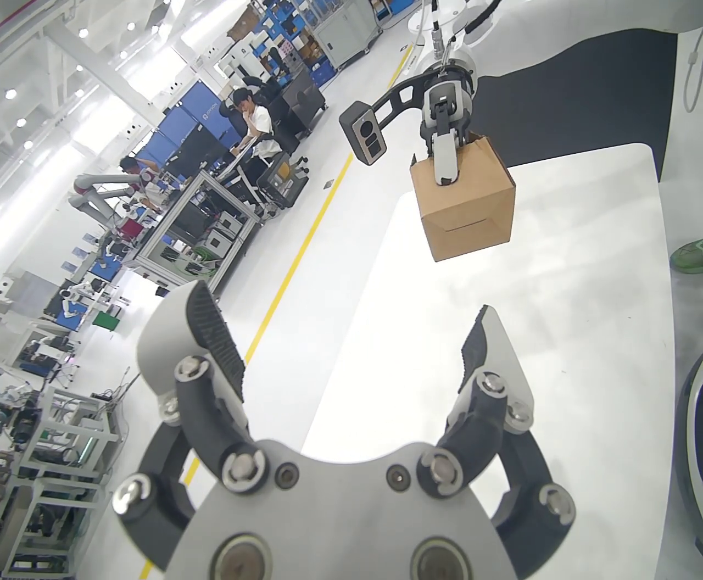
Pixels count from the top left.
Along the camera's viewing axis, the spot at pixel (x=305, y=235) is 2.5 meters out.
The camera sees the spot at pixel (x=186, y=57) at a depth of 5.9 meters.
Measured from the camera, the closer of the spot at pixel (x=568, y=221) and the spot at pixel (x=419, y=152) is the spot at pixel (x=568, y=221).
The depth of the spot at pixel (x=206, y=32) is 5.9 meters.
